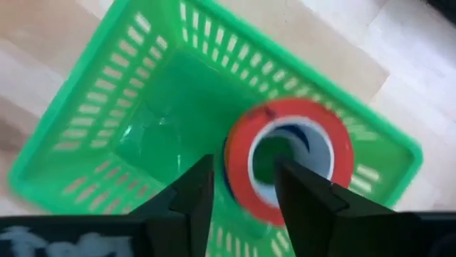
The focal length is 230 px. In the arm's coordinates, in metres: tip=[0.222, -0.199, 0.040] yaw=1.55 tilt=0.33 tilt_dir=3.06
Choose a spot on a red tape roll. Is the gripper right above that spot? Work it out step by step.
Red tape roll: pixel (238, 153)
Going straight down, the gripper lands at: (249, 167)
Error right in the picture ≈ -0.005 m
Error up in the picture ≈ 0.008 m
Picture right, in the arm's axes = (cos(yaw), sin(yaw)) = (cos(1.55), sin(1.55)) = (0.021, 1.000)
Picture up, in the arm's axes = (-sin(yaw), cos(yaw)) = (-1.000, 0.021)
Move = error right * picture right + error up * picture up = -0.005 * (0.021, 1.000) + 0.008 * (-1.000, 0.021) = (-0.008, -0.005) m
Target = tip + move = (0.222, -0.199) + (-0.008, -0.005) = (0.214, -0.204) m
Distance to move = sqrt((-0.008)^2 + (-0.005)^2) = 0.009 m
Lined up (within 0.02 m)? 0.009 < 0.02, so yes
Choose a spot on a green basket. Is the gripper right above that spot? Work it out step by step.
Green basket: pixel (143, 107)
Going straight down, the gripper lands at: (249, 167)
Error right in the picture ≈ -0.065 m
Error up in the picture ≈ 0.031 m
Picture right, in the arm's axes = (cos(yaw), sin(yaw)) = (cos(1.55), sin(1.55)) = (0.021, 1.000)
Picture up, in the arm's axes = (-sin(yaw), cos(yaw)) = (-1.000, 0.021)
Move = error right * picture right + error up * picture up = -0.065 * (0.021, 1.000) + 0.031 * (-1.000, 0.021) = (-0.032, -0.064) m
Target = tip + move = (0.222, -0.199) + (-0.032, -0.064) = (0.190, -0.263) m
Distance to move = sqrt((-0.032)^2 + (-0.064)^2) = 0.072 m
Lined up (within 0.02 m)? 0.072 >= 0.02, so no
